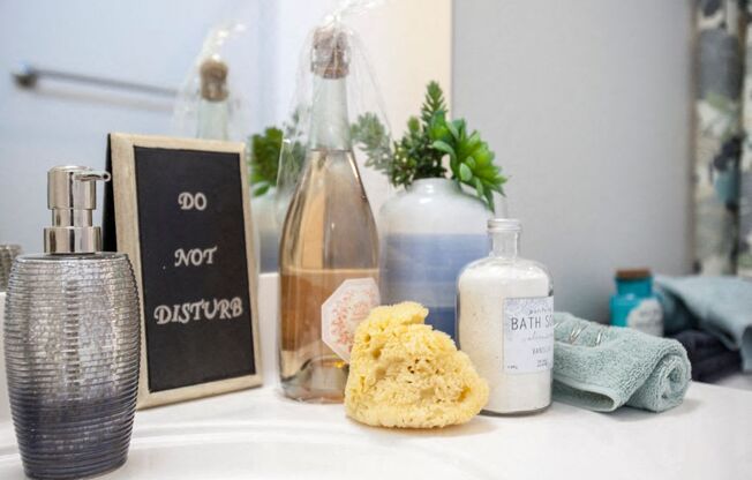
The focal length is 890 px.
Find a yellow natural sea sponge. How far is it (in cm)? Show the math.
Position in the image: (410, 373)
Edge pixels: (354, 343), (479, 411)
Apparent span = √((479 − 354)² + (411 − 343)²) = 142 px
Real span ≈ 10.7 cm
Depth = focal length × real span / apparent span = 890 × 10.7 / 142 = 67.1 cm
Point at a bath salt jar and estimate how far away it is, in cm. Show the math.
Position in the image: (508, 322)
Edge pixels: (496, 218), (519, 412)
Apparent span = √((519 − 496)² + (412 − 218)²) = 195 px
Real span ≈ 15.4 cm
Depth = focal length × real span / apparent span = 890 × 15.4 / 195 = 70.3 cm
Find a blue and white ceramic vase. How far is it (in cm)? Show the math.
Position in the image: (430, 246)
Edge pixels: (427, 322), (442, 179)
Apparent span = √((442 − 427)² + (322 − 179)²) = 144 px
Real span ≈ 12.6 cm
Depth = focal length × real span / apparent span = 890 × 12.6 / 144 = 77.9 cm
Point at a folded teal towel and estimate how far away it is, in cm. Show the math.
Position in the image: (616, 367)
Edge pixels: (554, 354), (689, 382)
Apparent span = √((689 − 554)² + (382 − 354)²) = 138 px
Real span ≈ 11.2 cm
Depth = focal length × real span / apparent span = 890 × 11.2 / 138 = 72.2 cm
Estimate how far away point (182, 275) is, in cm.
75.3
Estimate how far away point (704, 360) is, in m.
1.000
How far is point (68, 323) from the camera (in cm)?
58.2
